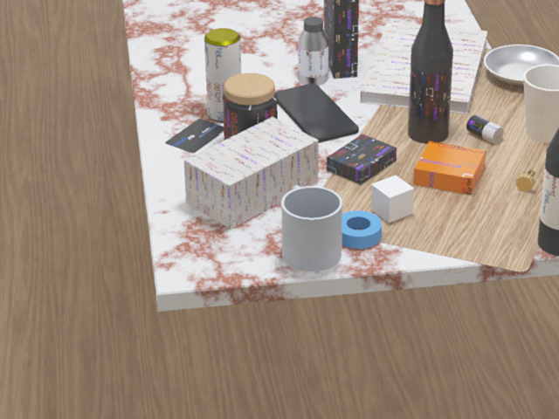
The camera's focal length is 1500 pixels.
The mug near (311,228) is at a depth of six feet.
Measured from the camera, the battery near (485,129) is seven feet away.
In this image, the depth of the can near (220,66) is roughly seven feet.
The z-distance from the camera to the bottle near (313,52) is seven feet.
